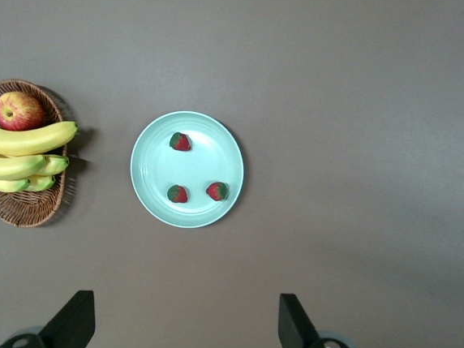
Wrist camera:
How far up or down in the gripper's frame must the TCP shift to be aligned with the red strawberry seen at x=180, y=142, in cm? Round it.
11 centimetres up
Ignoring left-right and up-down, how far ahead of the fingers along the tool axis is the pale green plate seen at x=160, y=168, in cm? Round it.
41 centimetres
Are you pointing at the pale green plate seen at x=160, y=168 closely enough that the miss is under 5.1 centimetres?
no
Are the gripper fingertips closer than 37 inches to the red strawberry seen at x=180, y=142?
yes
